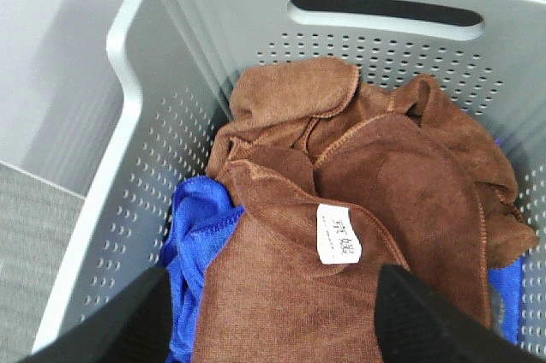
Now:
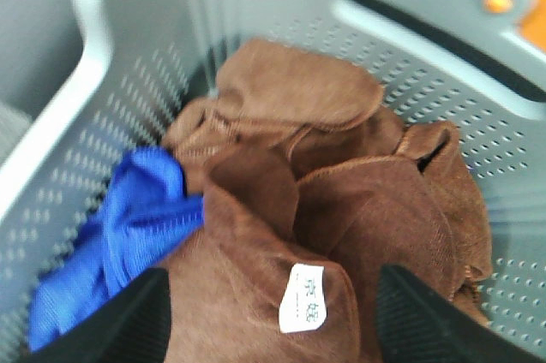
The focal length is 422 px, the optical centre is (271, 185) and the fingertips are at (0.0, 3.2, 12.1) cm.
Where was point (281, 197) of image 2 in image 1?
[298, 169]
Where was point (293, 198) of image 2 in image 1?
[308, 167]
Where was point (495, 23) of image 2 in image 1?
out of view
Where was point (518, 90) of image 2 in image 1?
[448, 21]
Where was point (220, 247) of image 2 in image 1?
[261, 220]
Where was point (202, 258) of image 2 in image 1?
[252, 237]
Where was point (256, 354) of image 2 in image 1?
[323, 310]
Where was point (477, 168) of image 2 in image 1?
[471, 106]
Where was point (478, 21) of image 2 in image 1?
out of view
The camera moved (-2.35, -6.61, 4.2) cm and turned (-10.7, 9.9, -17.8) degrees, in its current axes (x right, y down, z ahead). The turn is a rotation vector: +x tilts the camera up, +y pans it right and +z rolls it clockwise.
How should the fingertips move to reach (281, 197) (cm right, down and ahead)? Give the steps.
Same point in image 1: (298, 169)
Lens distortion: small
Corrected for the turn = (298, 169) rotated by (10.7, -9.9, 17.8) degrees = (242, 87)
Shift in y = 87 - 197 = -110 px
Pixels from centre = 87 - 185 = -98 px
Depth = (focal length · move down - pixels from centre · move ahead) / shift = (422 · (-6.61) - (-98) · 4.2) / (-110) = (-2789.42 - (-411.6)) / (-110) = -2377.82 / (-110) = 21.6 cm
Right of the camera = (x - centre x) · depth / focal length = (281 - 271) · 21.6 / 422 = 0.5 cm
Down from the camera = (y - centre y) · depth / focal length = (197 - 185) · 21.6 / 422 = 0.6 cm
From the fingertips = (right, down, depth) - fingertips = (0.5, 0.6, 21.6) - (0.0, 3.2, 12.1) = (0.5, -2.6, 9.5) cm
Would the fingertips close on that exact spot? no
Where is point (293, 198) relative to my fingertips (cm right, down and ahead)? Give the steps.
Same point in image 1: (308, 167)
Lens distortion: small
Corrected for the turn = (308, 167) rotated by (10.7, -9.9, 17.8) degrees = (252, 89)
Shift in y = 89 - 198 = -109 px
Pixels from centre = 89 - 185 = -96 px
Depth = (focal length · move down - pixels from centre · move ahead) / shift = (422 · (-6.61) - (-96) · 4.2) / (-109) = (-2789.42 - (-403.2)) / (-109) = -2386.22 / (-109) = 21.9 cm
Right of the camera = (x - centre x) · depth / focal length = (293 - 271) · 21.9 / 422 = 1.1 cm
Down from the camera = (y - centre y) · depth / focal length = (198 - 185) · 21.9 / 422 = 0.7 cm
From the fingertips = (right, down, depth) - fingertips = (1.1, 0.7, 21.9) - (0.0, 3.2, 12.1) = (1.1, -2.5, 9.8) cm
Would the fingertips close on that exact spot? no
